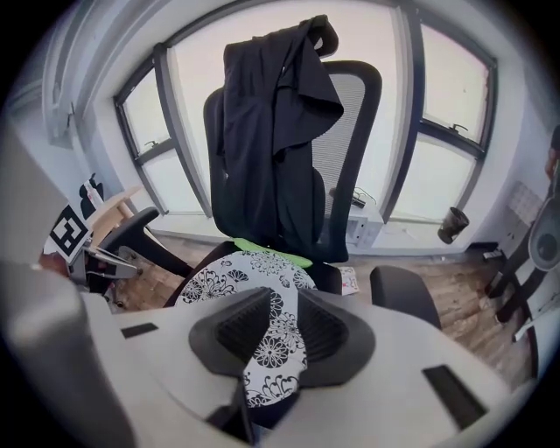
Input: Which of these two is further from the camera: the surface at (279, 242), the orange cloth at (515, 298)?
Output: no orange cloth visible
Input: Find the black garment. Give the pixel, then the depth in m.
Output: (271, 131), 0.262 m
